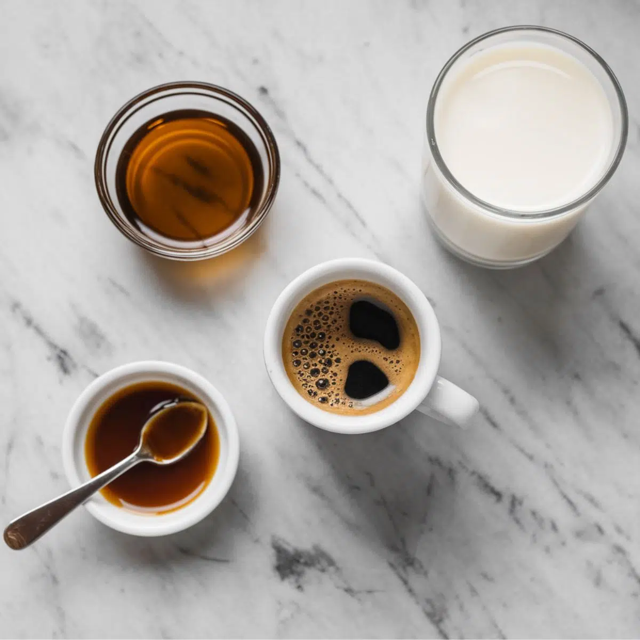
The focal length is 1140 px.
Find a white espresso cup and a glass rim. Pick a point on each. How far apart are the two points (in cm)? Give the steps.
White espresso cup: at (425, 373), depth ≈ 42.0 cm
Glass rim: at (537, 212), depth ≈ 40.4 cm
Offset in the image plane ≈ 6.9 cm
Depth offset = 42.0 − 40.4 = 1.6 cm
Distance = √(offset in the image plane² + depth offset²) = √(6.9² + 1.6²) = 7.1 cm
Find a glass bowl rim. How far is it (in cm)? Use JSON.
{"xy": [224, 242], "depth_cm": 45.8}
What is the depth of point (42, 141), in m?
0.471
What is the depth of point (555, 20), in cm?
47.1
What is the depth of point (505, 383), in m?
0.472
